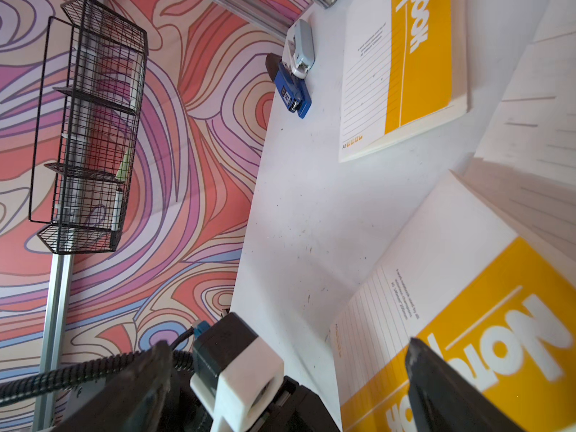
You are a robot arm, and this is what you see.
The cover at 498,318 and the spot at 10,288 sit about seventy-eight centimetres from each other.
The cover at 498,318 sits eleven centimetres from the camera.
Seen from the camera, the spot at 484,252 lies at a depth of thirteen centimetres.
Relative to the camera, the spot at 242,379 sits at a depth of thirteen centimetres.
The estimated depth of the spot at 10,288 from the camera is fifty centimetres.
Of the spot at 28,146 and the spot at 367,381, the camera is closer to the spot at 367,381.
